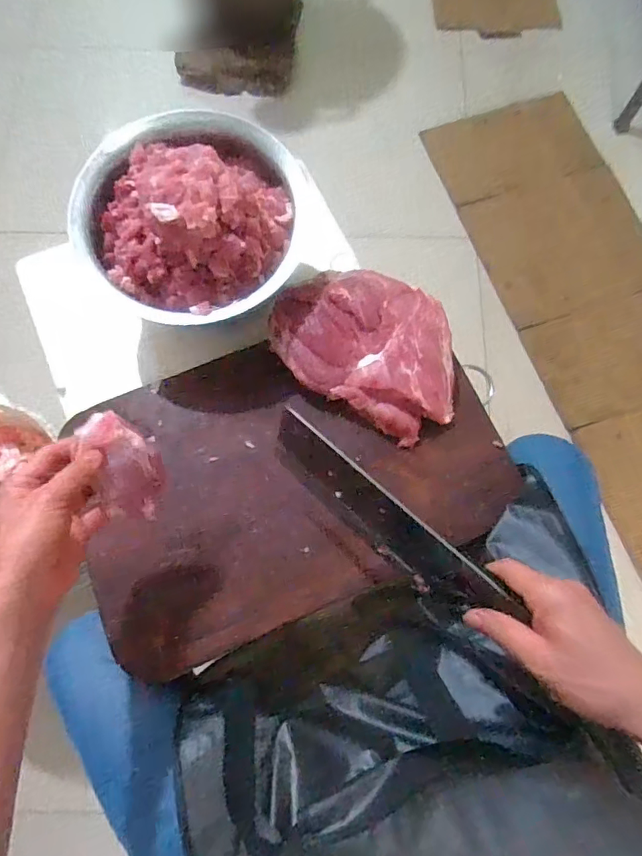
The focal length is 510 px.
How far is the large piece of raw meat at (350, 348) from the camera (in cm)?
59.8
